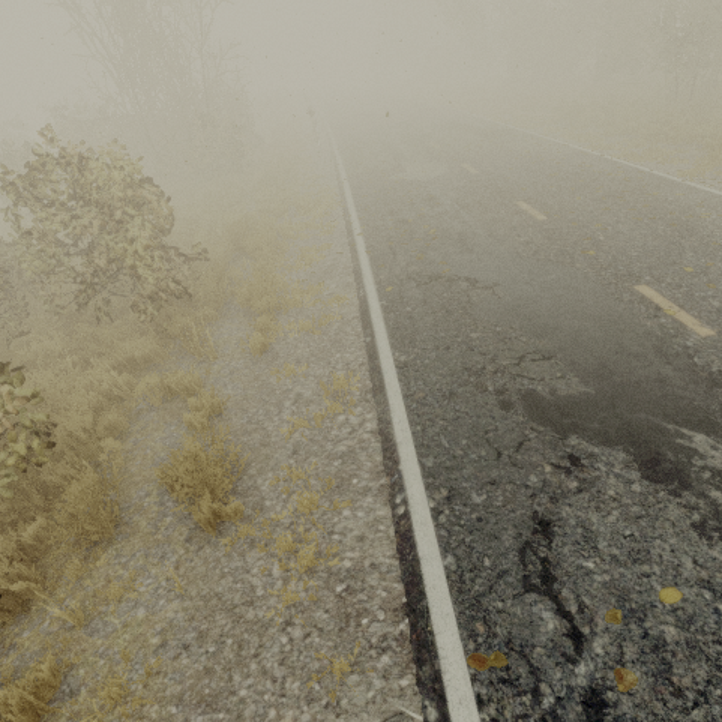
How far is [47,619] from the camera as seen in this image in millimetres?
3865

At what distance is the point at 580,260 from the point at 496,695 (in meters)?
6.83

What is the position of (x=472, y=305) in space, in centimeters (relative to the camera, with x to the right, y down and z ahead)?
(163, -79, 719)

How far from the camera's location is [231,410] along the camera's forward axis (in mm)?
6156

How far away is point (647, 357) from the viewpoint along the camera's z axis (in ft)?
17.6

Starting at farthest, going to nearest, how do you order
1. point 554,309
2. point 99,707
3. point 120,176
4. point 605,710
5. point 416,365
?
point 120,176 → point 554,309 → point 416,365 → point 99,707 → point 605,710

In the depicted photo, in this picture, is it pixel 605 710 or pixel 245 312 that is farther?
pixel 245 312

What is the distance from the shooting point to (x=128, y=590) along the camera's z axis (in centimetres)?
393

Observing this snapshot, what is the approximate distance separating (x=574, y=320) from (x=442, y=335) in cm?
169

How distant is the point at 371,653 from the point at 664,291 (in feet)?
19.7

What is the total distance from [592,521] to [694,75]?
72.1 feet

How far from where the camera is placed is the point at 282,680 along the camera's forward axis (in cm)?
315

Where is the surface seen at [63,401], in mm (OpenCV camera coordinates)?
(-4116, 582, 6603)

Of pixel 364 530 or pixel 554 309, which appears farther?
pixel 554 309

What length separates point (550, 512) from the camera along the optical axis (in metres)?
3.81

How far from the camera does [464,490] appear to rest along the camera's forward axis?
4190mm

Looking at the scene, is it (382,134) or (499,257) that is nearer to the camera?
(499,257)

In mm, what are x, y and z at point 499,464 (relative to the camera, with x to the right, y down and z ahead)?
(1273, 968, 4364)

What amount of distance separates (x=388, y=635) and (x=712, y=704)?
1.93 m

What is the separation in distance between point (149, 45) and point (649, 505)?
23229mm

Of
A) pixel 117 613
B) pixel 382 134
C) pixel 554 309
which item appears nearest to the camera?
pixel 117 613

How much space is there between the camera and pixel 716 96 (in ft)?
61.1

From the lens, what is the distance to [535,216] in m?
10.1
